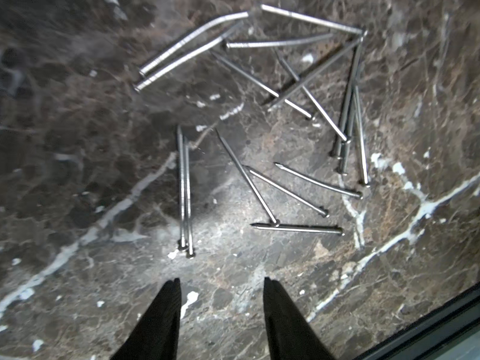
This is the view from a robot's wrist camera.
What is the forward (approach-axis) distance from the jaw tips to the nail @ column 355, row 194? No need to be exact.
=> 3 in
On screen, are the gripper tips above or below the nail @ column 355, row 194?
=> below
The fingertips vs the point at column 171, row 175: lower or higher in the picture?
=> lower
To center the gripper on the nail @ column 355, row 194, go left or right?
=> right
